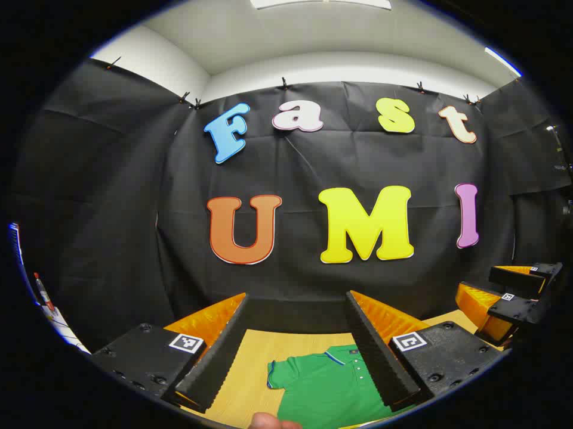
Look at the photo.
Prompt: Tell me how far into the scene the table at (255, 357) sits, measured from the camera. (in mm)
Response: Depth: 252 millimeters.

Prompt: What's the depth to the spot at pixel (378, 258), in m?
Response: The spot at pixel (378, 258) sits about 0.378 meters away.

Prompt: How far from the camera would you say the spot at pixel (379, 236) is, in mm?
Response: 386 millimeters from the camera.

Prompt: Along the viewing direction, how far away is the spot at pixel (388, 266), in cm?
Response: Around 36.8 centimeters.

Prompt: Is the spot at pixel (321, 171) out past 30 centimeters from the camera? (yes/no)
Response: yes

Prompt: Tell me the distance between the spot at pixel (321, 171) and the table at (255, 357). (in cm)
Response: roughly 47.5 centimeters

